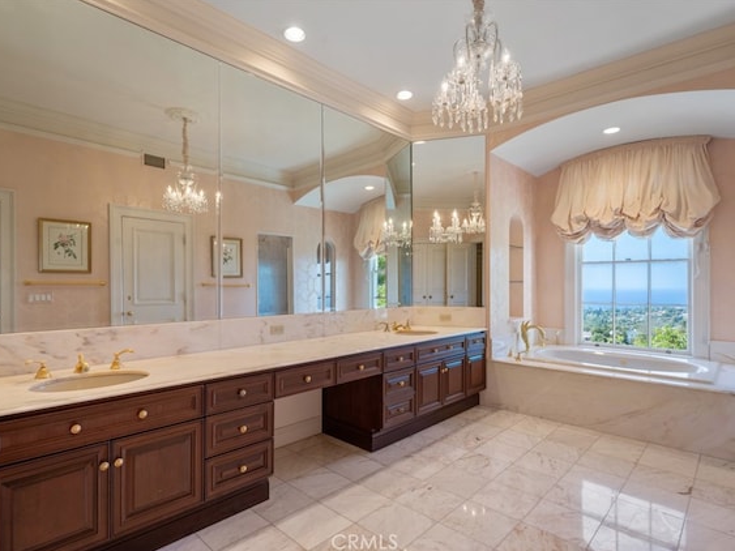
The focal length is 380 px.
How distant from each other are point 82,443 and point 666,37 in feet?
13.8

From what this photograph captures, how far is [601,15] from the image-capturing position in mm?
2469

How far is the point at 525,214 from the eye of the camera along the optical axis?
180 inches

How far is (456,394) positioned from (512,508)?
1.35 meters

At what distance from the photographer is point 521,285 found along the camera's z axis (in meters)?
4.45

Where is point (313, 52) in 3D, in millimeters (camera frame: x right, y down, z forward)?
(-398, -1639, 2792)

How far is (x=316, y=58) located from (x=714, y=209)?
385 centimetres

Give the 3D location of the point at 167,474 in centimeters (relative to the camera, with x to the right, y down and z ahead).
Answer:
(-92, 92, 173)

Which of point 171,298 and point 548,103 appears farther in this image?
point 548,103

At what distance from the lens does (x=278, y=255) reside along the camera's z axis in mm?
2904

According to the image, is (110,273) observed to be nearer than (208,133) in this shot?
Yes

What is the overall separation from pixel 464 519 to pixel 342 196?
98.9 inches

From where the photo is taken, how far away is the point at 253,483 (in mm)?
2097

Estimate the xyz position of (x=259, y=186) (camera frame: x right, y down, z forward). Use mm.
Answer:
(-800, -658, 2777)

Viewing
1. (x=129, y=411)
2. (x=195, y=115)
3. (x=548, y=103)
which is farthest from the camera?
(x=548, y=103)

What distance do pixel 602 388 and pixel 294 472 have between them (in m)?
2.58

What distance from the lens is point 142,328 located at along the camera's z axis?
2.18 metres

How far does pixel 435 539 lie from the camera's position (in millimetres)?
1871

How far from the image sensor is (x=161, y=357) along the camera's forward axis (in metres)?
2.24

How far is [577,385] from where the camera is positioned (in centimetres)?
336

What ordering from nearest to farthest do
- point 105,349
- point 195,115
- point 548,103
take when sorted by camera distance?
point 105,349 → point 195,115 → point 548,103

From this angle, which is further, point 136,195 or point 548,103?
point 548,103

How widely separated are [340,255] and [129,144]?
175 cm
